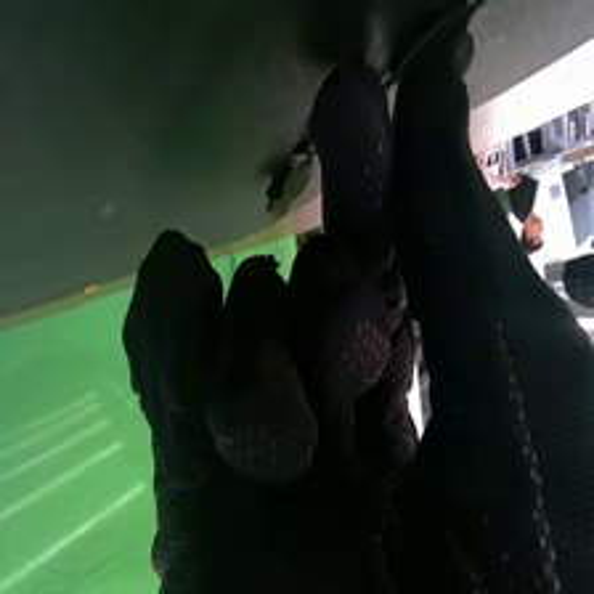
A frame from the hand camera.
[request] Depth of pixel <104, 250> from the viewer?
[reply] I'd say 6.7 inches.
